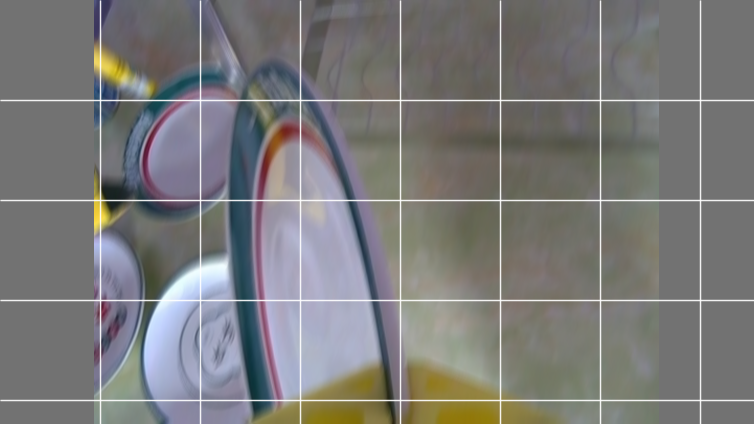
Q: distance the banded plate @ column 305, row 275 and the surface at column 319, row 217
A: About 1.3 inches
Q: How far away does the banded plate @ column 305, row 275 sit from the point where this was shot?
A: About 6.8 inches
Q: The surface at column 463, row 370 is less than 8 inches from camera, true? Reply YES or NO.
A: NO
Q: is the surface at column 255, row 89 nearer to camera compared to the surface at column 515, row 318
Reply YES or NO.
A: YES
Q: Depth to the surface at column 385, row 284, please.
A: About 3.0 inches
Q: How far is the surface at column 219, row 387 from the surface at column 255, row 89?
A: About 14.3 inches
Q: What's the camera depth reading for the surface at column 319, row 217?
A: About 6.1 inches
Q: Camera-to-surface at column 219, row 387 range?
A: About 16.2 inches
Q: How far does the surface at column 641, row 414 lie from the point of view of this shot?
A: About 11.4 inches
